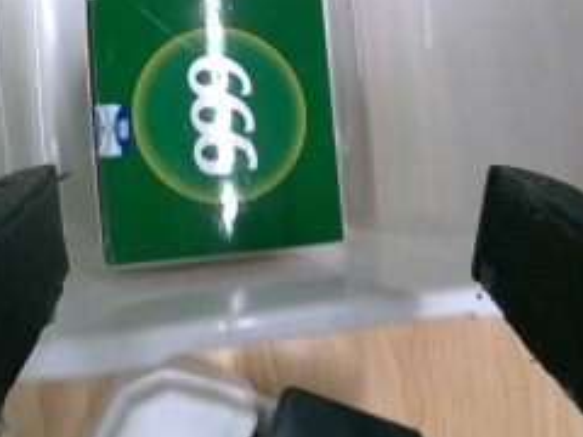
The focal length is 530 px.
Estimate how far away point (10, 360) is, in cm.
7.7
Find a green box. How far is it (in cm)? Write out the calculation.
Location: (212, 95)
Opposite edges: (92, 125), (332, 104)
Size in the image = √((332 - 92)² + (125 - 104)²) = 241 px
Actual size ≈ 7.4 cm
Depth = focal length · actual size / size in the image = 530 · 7.4 / 241 = 16.3 cm
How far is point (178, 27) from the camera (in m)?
0.158
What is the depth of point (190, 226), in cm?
15.6
